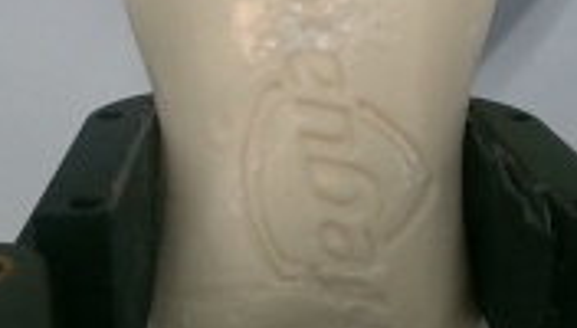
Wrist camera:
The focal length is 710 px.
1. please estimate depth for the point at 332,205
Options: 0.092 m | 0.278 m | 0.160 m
0.092 m
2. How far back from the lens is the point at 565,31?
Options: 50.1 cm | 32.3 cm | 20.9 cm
20.9 cm
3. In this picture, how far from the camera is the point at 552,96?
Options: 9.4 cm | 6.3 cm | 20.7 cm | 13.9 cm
20.7 cm
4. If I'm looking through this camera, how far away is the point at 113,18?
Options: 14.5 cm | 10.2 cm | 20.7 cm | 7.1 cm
20.7 cm
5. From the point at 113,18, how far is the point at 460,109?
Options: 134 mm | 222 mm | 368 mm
134 mm
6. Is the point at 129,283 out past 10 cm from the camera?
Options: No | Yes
No
